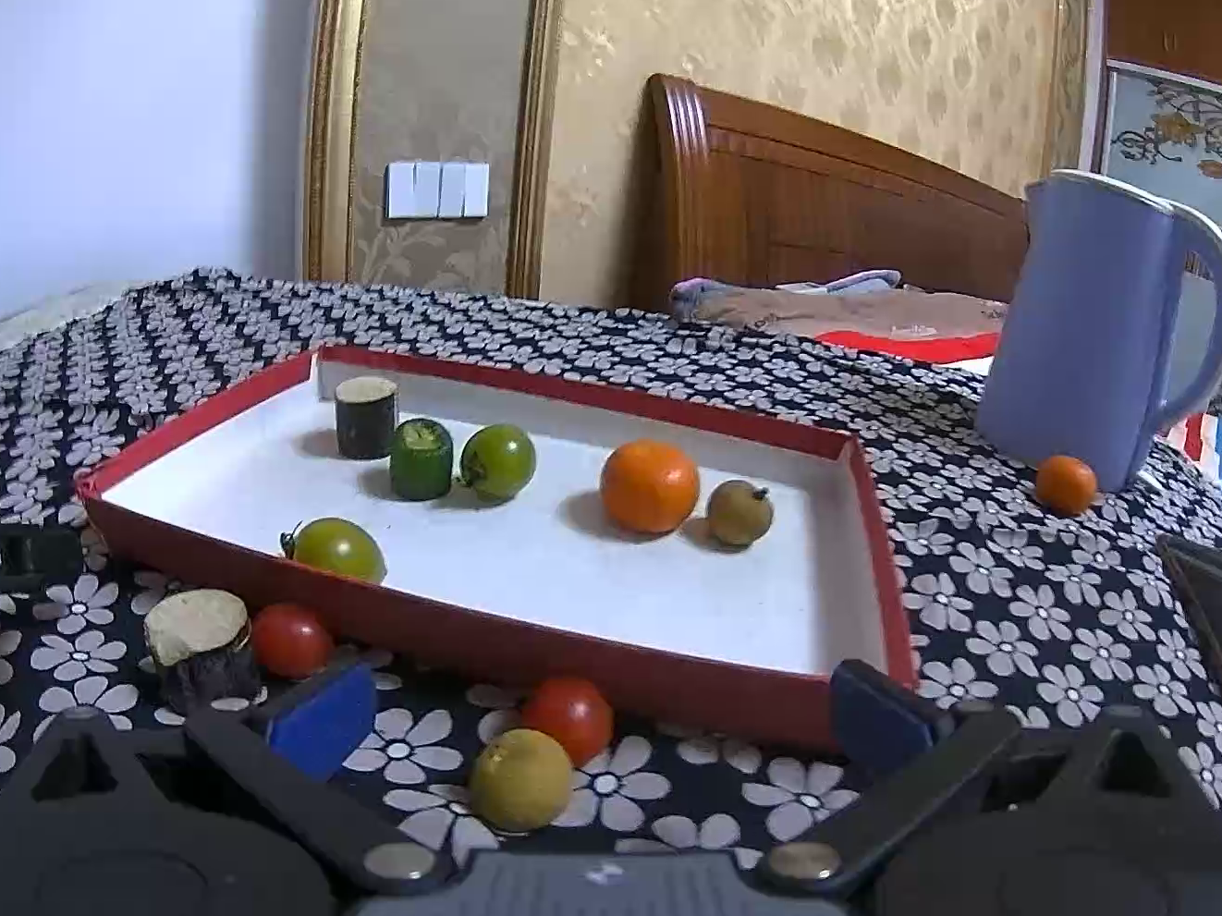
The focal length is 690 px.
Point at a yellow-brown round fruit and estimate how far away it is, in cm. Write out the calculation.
Position in the image: (742, 513)
Endpoints: (706, 513), (773, 513)
Size in the image = 773 − 706 = 67 px
Actual size ≈ 2.9 cm
Depth = focal length × actual size / size in the image = 690 × 2.9 / 67 = 29.9 cm
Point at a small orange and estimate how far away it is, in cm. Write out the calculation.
Position in the image: (650, 480)
Endpoints: (602, 475), (697, 499)
Size in the image = √((697 − 602)² + (499 − 475)²) = 98 px
Actual size ≈ 4.2 cm
Depth = focal length × actual size / size in the image = 690 × 4.2 / 98 = 29.6 cm
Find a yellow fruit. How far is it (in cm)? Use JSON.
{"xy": [521, 775], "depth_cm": 16.1}
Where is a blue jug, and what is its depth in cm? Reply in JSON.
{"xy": [1076, 379], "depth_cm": 41.3}
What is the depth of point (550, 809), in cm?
16.0
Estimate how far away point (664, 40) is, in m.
1.141
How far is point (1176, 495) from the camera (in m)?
0.431
